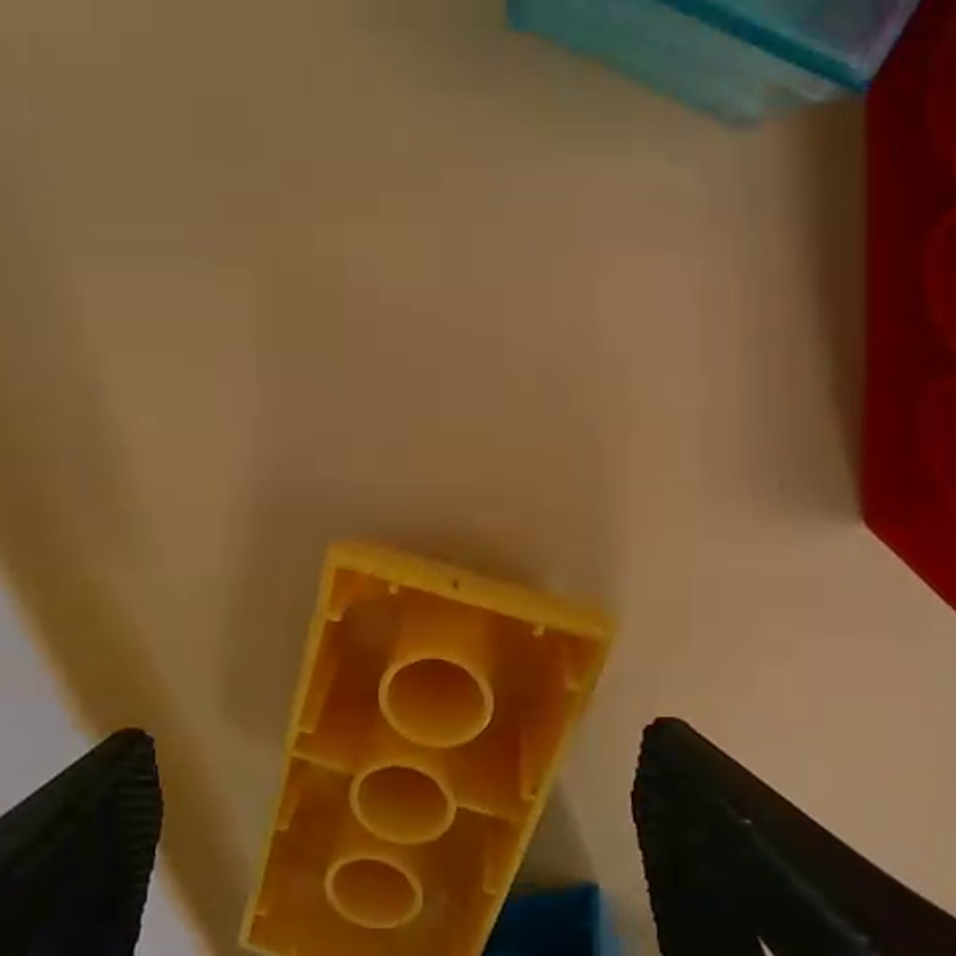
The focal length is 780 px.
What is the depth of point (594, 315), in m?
0.095
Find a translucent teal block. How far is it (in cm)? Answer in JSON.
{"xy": [717, 40], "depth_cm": 6.7}
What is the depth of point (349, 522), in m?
0.110
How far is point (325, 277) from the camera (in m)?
0.098
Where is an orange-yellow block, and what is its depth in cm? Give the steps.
Pixel: (431, 751)
Opposite edges: (286, 743), (542, 805)
Size in the image = sqrt((542 - 286)^2 + (805 - 743)^2) = 263 px
Real size ≈ 3.2 cm
Depth = focal length * real size / size in the image = 780 * 3.2 / 263 = 9.5 cm
